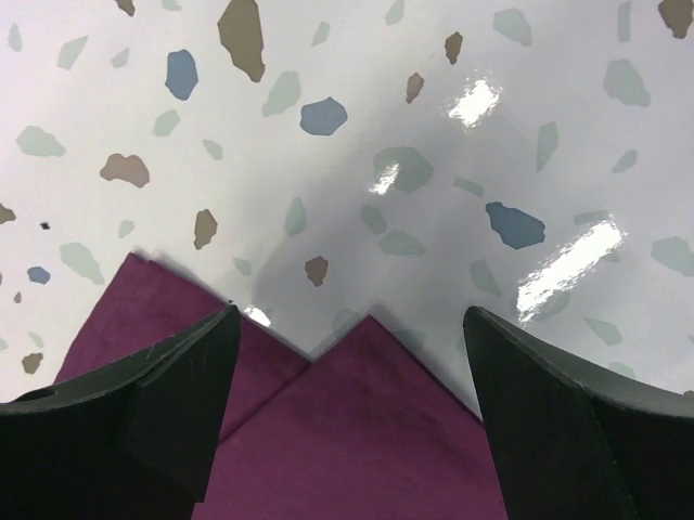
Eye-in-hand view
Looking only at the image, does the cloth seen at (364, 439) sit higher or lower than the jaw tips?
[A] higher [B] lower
[B]
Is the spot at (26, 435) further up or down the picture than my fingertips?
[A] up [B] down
[B]
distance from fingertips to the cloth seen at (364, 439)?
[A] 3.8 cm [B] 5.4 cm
[B]
